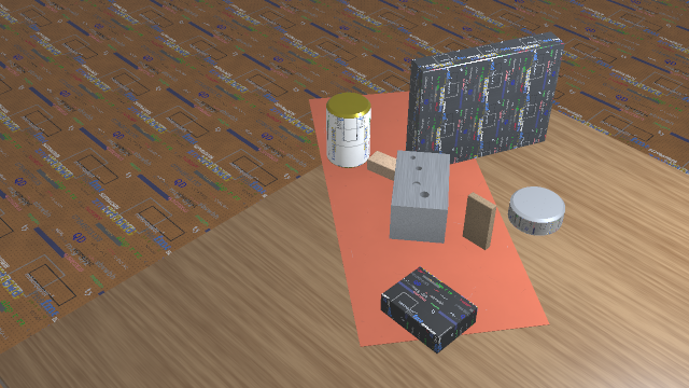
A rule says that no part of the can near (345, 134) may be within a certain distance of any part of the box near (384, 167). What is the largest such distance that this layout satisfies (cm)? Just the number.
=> 1.1
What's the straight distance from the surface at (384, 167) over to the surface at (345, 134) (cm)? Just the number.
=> 8.8
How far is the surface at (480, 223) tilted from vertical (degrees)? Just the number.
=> 0
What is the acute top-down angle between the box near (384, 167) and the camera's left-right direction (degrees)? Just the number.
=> 35
